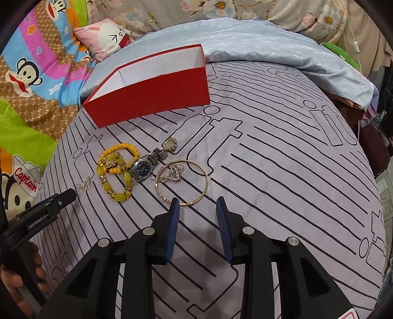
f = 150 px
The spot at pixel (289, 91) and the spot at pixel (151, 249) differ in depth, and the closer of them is the spot at pixel (151, 249).
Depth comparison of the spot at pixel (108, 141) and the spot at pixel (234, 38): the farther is the spot at pixel (234, 38).
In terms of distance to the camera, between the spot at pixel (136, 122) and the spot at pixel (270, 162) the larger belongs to the spot at pixel (136, 122).
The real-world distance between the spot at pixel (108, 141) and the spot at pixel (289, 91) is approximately 13.4 in.
